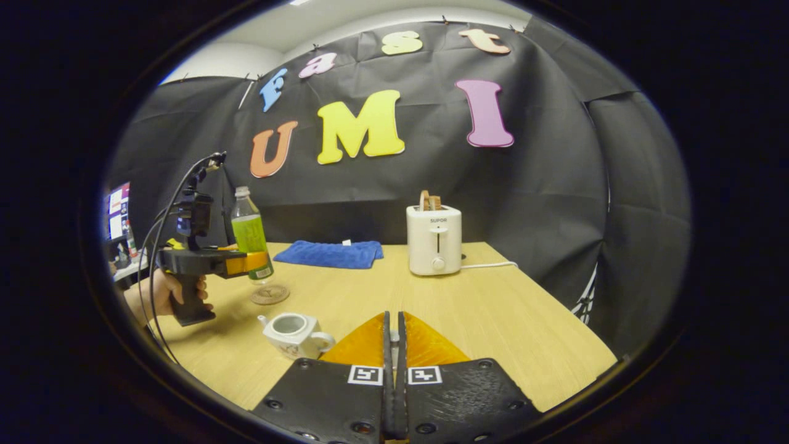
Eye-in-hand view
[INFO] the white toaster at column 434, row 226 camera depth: 44 centimetres
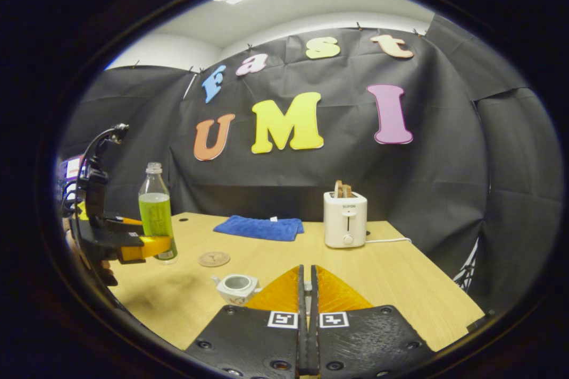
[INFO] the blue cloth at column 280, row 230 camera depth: 66 centimetres
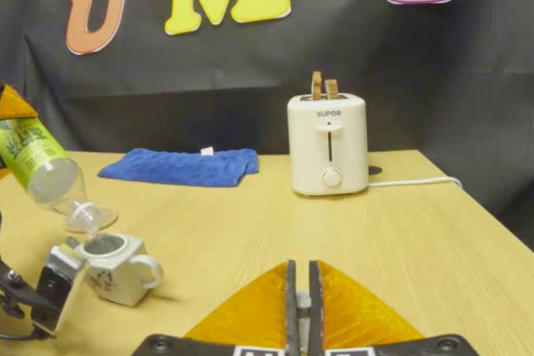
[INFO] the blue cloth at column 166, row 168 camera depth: 66 centimetres
